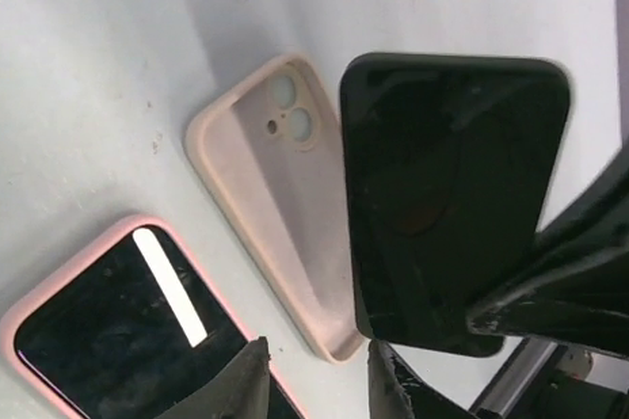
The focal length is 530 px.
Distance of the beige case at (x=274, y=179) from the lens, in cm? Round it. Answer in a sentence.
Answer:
The distance between the lens and the beige case at (x=274, y=179) is 25 cm.
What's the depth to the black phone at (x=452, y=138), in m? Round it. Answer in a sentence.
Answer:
The black phone at (x=452, y=138) is at a depth of 0.17 m.
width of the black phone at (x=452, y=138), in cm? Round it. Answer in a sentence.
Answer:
The real width of the black phone at (x=452, y=138) is roughly 7 cm.
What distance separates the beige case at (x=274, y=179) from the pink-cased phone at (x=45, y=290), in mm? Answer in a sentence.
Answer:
As the crow flies, the beige case at (x=274, y=179) to the pink-cased phone at (x=45, y=290) is 113 mm.
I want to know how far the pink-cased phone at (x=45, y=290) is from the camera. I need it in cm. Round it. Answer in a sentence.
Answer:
Looking through the camera, the pink-cased phone at (x=45, y=290) is about 18 cm away.
